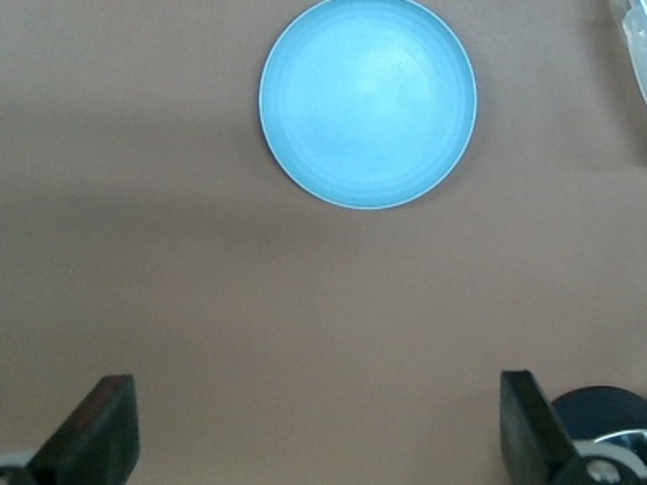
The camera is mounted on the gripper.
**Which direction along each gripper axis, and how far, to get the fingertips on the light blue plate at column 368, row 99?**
Right 2.1 centimeters, up 6.3 centimeters, forward 43.2 centimeters

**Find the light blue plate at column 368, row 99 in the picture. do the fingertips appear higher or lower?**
Lower

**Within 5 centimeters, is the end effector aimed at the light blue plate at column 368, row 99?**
No

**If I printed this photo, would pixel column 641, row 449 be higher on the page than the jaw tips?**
No

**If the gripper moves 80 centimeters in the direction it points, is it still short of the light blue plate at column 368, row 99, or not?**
No

